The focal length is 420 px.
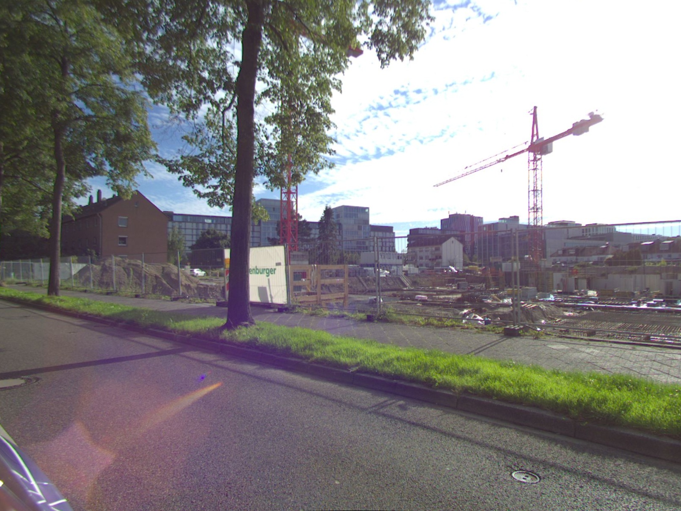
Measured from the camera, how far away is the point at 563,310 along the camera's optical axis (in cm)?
4395

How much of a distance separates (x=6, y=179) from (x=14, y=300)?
11.1m

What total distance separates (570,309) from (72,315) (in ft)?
153

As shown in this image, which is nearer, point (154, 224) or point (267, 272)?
point (267, 272)

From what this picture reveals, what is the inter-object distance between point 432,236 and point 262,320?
4818mm

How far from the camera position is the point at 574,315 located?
38.5 meters

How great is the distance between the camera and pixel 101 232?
6200 centimetres

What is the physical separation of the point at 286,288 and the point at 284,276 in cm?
37

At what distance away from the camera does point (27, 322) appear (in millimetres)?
12551

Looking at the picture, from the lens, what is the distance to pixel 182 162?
36.3 ft

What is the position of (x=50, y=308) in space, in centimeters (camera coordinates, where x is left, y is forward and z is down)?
(1026, 1554, 183)

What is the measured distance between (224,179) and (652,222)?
31.8ft

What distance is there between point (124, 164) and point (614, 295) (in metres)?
61.6

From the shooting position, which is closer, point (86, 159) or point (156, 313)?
point (156, 313)

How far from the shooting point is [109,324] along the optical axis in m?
11.5

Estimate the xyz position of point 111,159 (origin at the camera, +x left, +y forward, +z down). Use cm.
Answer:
(1017, 1939, -416)

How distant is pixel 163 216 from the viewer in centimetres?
6839

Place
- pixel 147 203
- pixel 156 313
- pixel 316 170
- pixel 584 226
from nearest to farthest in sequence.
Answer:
pixel 584 226 < pixel 316 170 < pixel 156 313 < pixel 147 203

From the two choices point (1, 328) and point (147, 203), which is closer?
point (1, 328)

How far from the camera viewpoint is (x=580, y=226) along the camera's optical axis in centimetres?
718

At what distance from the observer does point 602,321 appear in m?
31.7

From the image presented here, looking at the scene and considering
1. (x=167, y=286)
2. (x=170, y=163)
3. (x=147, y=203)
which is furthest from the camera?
(x=147, y=203)

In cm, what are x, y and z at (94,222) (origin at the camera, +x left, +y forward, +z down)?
(3628, 6454, -469)
